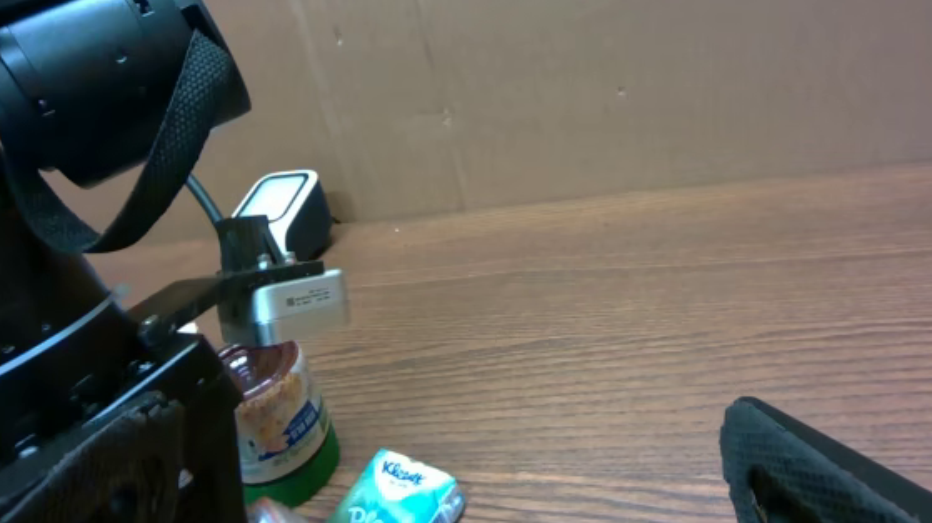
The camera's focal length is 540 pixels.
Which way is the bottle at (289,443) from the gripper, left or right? Left.
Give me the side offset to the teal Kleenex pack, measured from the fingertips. 31 mm left.
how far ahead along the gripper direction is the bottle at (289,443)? 153 mm.
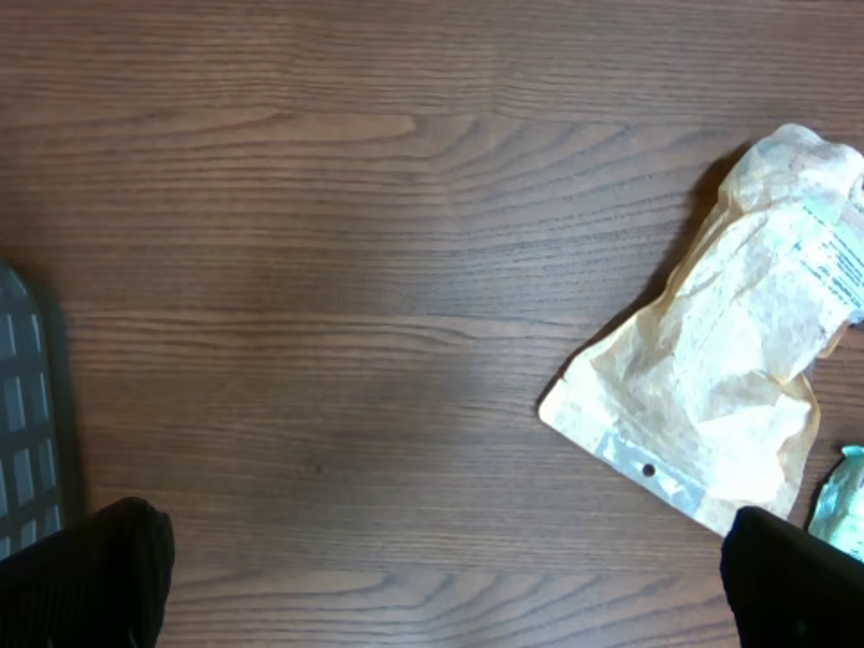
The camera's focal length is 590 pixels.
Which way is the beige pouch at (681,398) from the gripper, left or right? Right.
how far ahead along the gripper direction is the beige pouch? 209 mm.
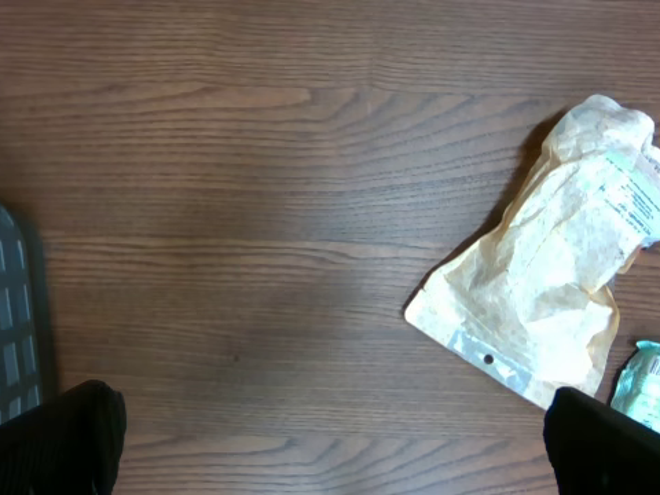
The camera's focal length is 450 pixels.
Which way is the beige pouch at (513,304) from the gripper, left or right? Right.
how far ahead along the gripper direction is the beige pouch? 209 mm.
